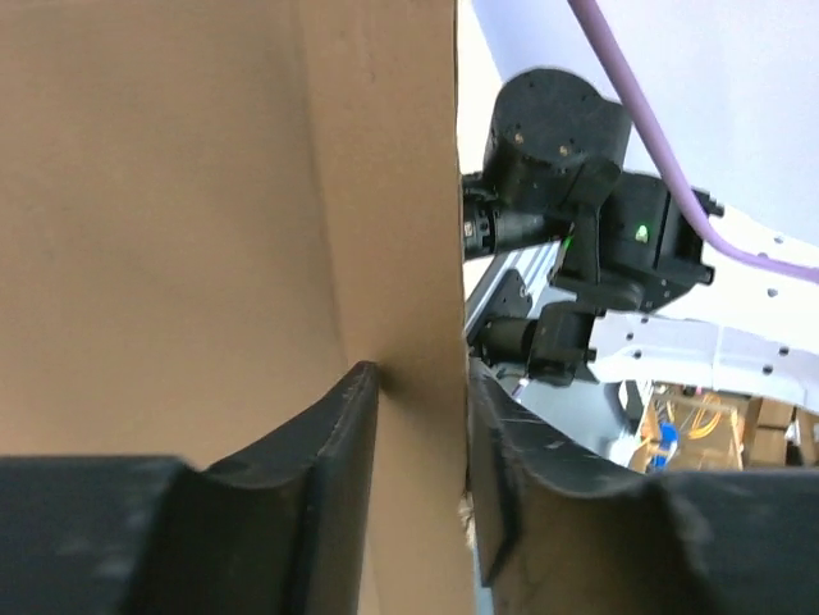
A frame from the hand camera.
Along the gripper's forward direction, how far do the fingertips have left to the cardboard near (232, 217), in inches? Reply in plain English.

Counting only the direction the gripper points, the cardboard near (232, 217) is ahead of the jaw tips by 2.2 inches.

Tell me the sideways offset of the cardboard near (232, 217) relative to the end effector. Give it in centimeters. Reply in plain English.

The sideways correction needed to align the end effector with the cardboard near (232, 217) is 6.6 centimeters left.

